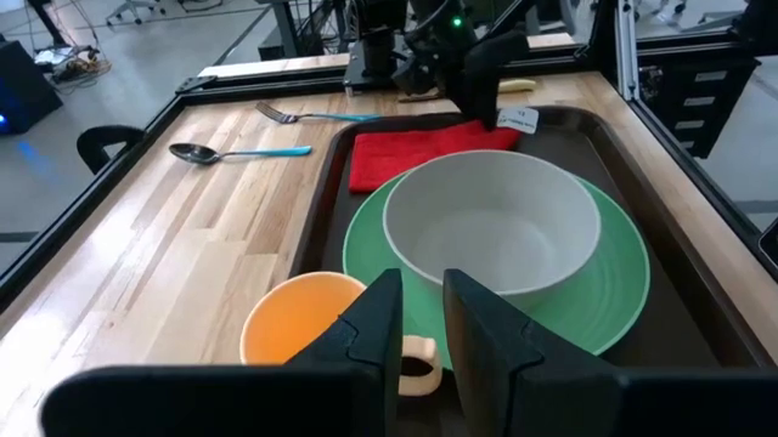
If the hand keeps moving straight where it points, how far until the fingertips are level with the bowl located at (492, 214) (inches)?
10.9 inches

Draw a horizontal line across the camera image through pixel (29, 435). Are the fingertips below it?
no

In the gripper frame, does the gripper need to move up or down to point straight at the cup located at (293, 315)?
down

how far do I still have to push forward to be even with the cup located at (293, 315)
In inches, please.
5.1 inches

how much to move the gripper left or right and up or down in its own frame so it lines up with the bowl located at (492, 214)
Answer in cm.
right 9.0 centimetres / down 7.1 centimetres

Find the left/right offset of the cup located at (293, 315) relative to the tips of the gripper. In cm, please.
left 7.6 centimetres

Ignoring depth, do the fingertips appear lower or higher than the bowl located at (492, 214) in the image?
lower

